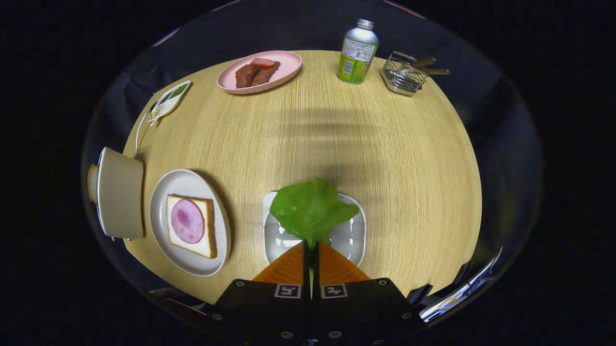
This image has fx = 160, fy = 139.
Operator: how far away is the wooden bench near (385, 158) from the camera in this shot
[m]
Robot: roughly 0.237 meters
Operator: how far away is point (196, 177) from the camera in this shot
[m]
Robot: roughly 0.206 meters
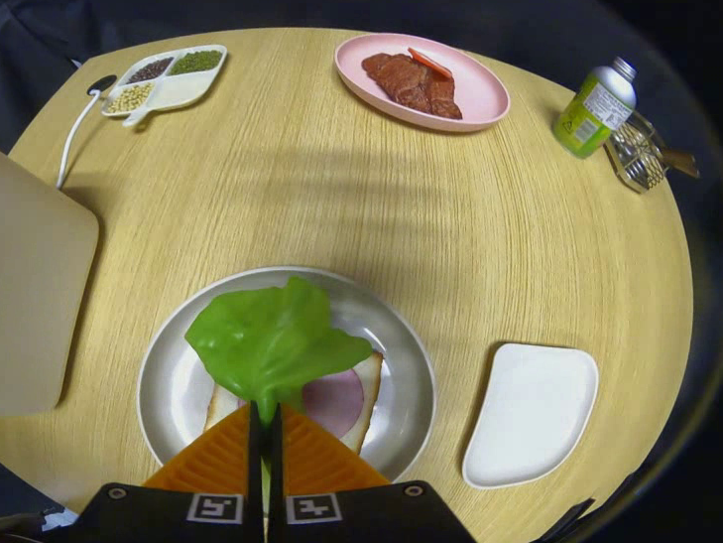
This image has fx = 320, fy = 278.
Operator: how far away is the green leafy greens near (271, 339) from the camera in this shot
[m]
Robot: roughly 0.143 meters
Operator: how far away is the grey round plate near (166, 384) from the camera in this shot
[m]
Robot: roughly 0.193 meters
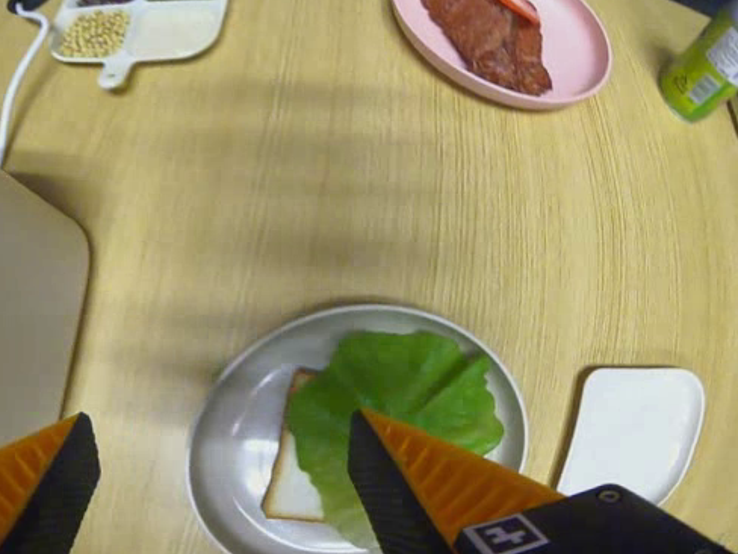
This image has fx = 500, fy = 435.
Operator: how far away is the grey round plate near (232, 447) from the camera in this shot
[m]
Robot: roughly 0.281 meters
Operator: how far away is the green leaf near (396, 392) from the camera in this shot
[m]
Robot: roughly 0.292 meters
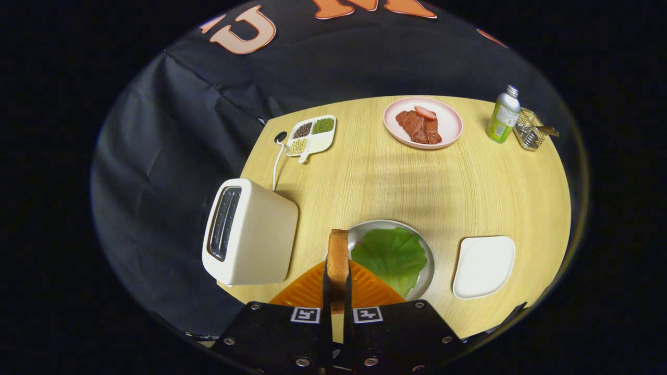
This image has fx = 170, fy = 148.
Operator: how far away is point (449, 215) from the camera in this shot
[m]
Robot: roughly 0.278 meters
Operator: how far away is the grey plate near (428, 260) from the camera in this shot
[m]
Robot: roughly 0.247 meters
